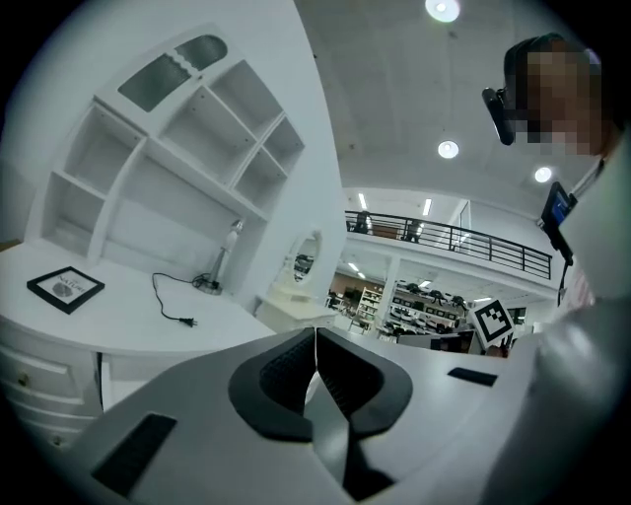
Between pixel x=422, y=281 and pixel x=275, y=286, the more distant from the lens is pixel x=422, y=281.
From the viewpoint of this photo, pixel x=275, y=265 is 4.2 feet away.
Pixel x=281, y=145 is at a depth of 3.1 feet.
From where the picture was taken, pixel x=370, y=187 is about 15.3 feet away.
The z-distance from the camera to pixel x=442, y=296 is 9.3 feet.
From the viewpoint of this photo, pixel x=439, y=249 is 10.0 feet away.
